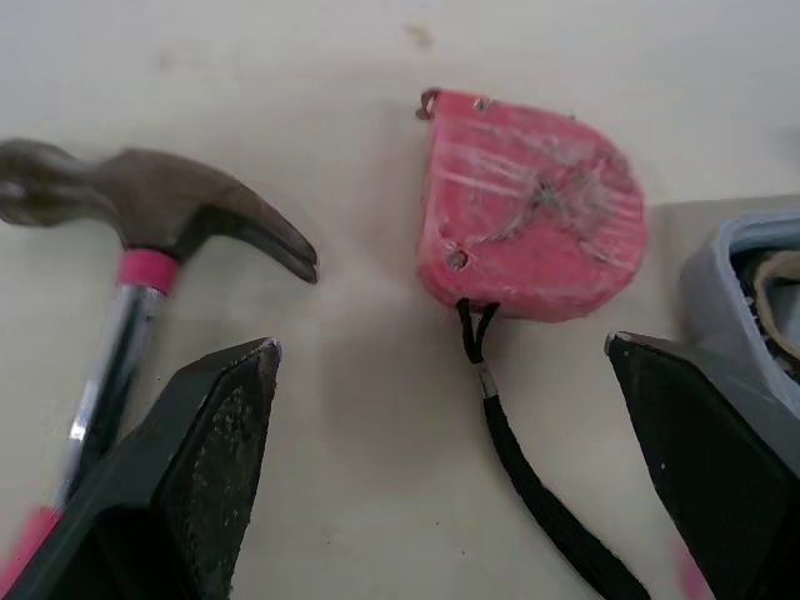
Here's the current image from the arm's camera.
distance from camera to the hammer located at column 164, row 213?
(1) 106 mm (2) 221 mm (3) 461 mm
(1) 106 mm
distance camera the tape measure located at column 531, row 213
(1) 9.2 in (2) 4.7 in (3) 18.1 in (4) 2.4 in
(2) 4.7 in
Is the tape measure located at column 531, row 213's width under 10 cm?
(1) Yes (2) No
(1) Yes
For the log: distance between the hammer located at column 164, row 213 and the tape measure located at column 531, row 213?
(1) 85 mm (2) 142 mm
(1) 85 mm
